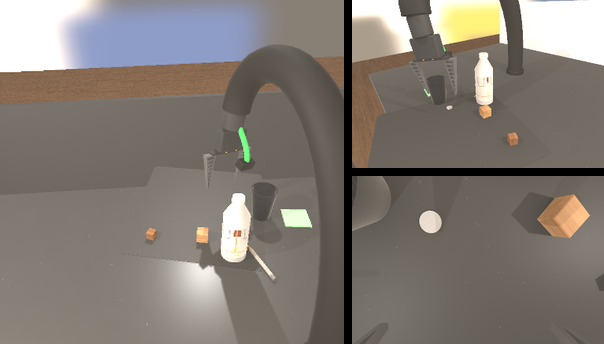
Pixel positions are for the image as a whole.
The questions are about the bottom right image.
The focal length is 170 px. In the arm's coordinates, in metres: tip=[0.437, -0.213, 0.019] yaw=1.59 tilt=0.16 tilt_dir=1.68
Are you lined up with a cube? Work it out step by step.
Cube: at (563, 216)
Spot straight below the gripper: (455, 276)
Offset right in the picture ≈ 0.104 m
Offset up in the picture ≈ 0.066 m
Picture right, in the arm's axes = (cos(yaw), sin(yaw)) = (cos(1.59), sin(1.59)) = (-0.019, 1.000)
Picture up, in the arm's axes = (-sin(yaw), cos(yaw)) = (-1.000, -0.019)
Move = offset right * picture right + offset up * picture up = 0.104 * (-0.019, 1.000) + 0.066 * (-1.000, -0.019) = (-0.068, 0.103) m
Target = tip + move = (0.437, -0.213) + (-0.068, 0.103) = (0.369, -0.110) m
Distance to move = sqrt((-0.068)^2 + 0.103^2) = 0.123 m
Lined up (within 0.02 m)? 0.123 >= 0.02, so no
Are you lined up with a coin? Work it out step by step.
Coin: at (430, 222)
Spot straight below the gripper: (455, 276)
Offset right in the picture ≈ -0.025 m
Offset up in the picture ≈ 0.060 m
Picture right, in the arm's axes = (cos(yaw), sin(yaw)) = (cos(1.59), sin(1.59)) = (-0.019, 1.000)
Picture up, in the arm's axes = (-sin(yaw), cos(yaw)) = (-1.000, -0.019)
Move = offset right * picture right + offset up * picture up = -0.025 * (-0.019, 1.000) + 0.060 * (-1.000, -0.019) = (-0.060, -0.026) m
Target = tip + move = (0.437, -0.213) + (-0.060, -0.026) = (0.377, -0.239) m
Distance to move = sqrt((-0.060)^2 + (-0.026)^2) = 0.065 m
Lined up (within 0.02 m)? 0.065 >= 0.02, so no
